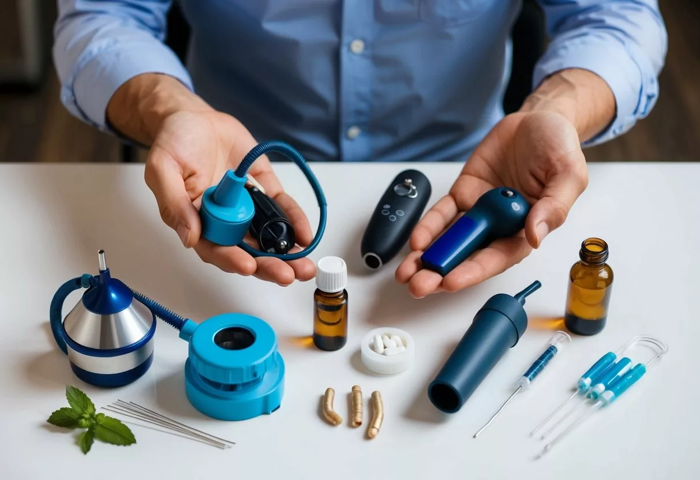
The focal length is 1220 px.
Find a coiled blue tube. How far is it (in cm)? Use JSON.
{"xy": [311, 179], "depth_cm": 97.2}
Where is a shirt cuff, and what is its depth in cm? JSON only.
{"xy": [116, 73], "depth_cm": 118.2}
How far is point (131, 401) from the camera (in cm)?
88.3
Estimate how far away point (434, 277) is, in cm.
95.8
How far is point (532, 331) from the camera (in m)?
0.960
